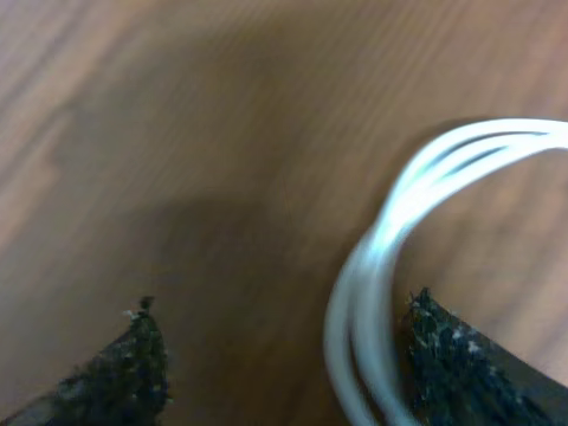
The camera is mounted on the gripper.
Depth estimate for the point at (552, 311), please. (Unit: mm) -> 93mm
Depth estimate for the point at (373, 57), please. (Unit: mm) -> 124mm
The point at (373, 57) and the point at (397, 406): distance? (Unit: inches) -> 4.0in
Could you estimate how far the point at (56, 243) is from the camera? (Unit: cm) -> 13.0cm
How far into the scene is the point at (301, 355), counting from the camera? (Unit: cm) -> 10.2cm
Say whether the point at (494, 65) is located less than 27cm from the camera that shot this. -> Yes
